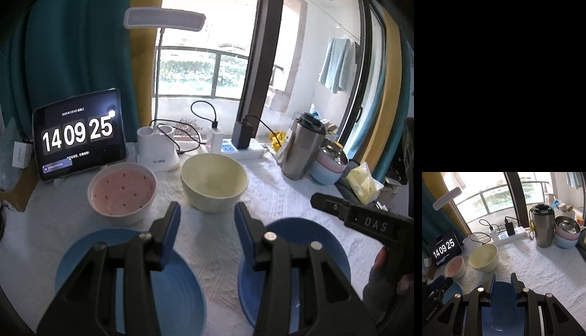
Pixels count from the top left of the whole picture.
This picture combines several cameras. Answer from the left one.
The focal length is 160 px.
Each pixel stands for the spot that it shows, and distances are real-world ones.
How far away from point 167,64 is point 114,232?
182.3cm

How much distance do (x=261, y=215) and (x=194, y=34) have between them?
1.877 meters

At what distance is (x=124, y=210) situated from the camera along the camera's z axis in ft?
0.808

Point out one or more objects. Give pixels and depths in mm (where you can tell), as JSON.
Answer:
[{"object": "dark blue plate", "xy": [335, 245]}, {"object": "light blue plate", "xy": [181, 289], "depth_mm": 148}]

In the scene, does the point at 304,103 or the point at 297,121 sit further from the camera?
the point at 304,103

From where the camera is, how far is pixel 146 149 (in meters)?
0.349

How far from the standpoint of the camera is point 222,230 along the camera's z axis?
253 mm

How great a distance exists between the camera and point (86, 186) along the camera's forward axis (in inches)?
10.49

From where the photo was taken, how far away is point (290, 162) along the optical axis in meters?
0.369

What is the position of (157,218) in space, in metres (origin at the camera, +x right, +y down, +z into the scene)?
(-0.082, 0.087, 0.254)

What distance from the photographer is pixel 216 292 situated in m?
0.167

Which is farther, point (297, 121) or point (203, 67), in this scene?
point (203, 67)

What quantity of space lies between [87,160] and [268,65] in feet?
1.995

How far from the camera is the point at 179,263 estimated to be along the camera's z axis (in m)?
0.164

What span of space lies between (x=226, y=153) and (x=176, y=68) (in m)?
1.629

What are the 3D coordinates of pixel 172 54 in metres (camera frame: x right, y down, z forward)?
(-0.367, -1.244, 1.413)

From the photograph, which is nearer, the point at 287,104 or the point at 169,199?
the point at 169,199

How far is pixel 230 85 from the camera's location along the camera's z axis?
6.014 ft
